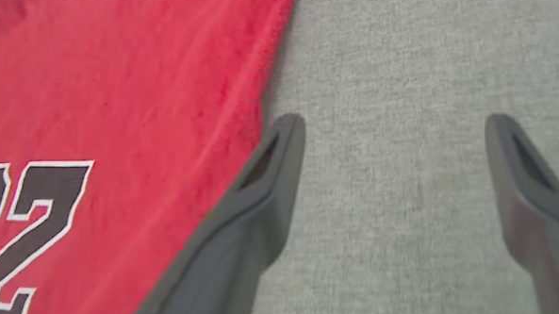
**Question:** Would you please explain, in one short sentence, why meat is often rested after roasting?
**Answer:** Resting helps the meat keep its juices when it is cut.

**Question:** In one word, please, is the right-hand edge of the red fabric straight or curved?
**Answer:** Curved

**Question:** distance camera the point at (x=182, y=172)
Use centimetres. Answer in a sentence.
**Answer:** It's roughly 21.2 centimetres from the lens.

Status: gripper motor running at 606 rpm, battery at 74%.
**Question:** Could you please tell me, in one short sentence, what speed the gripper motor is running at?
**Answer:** The gripper motor is running at 606 rpm.

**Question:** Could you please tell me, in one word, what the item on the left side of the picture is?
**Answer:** Jersey

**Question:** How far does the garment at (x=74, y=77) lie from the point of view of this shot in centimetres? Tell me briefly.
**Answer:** 28.2 centimetres.

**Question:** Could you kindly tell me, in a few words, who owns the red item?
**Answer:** The photo can't show that.

